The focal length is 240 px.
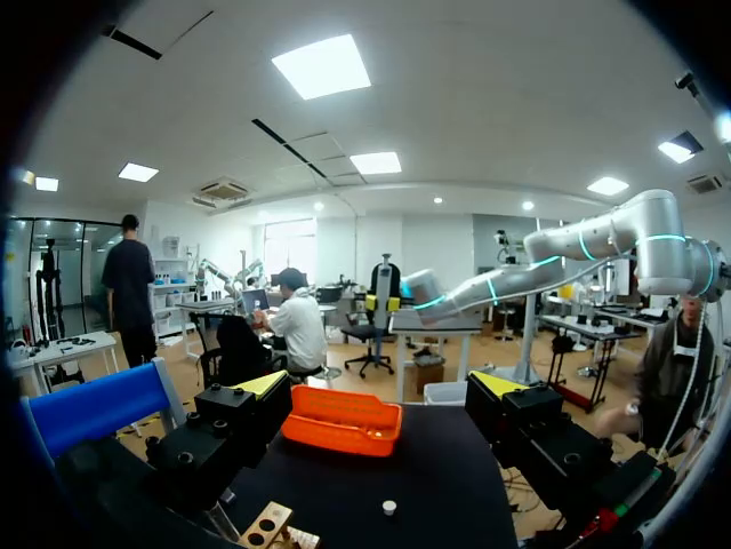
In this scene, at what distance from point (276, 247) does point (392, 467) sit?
19.504 ft

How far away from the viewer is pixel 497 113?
5.333 ft

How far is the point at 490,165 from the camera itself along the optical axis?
276.0 cm

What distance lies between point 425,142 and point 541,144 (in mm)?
1400

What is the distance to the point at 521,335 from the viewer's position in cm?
399.9

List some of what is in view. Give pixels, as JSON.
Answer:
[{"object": "stopper", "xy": [388, 506]}]

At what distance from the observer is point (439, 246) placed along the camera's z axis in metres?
5.132

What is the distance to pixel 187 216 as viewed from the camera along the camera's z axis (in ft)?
12.159

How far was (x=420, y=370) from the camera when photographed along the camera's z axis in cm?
220.4

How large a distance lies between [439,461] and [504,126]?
268.8cm

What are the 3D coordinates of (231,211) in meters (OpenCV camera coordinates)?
(-2.921, -1.507, 4.065)

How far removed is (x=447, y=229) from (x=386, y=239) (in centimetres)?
136.5

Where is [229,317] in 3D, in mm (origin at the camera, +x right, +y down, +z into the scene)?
(-780, 165, 1103)

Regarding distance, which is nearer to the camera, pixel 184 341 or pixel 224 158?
pixel 224 158

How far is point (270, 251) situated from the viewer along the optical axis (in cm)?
564.1

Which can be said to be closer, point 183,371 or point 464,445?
point 464,445

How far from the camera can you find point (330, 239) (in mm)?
5382
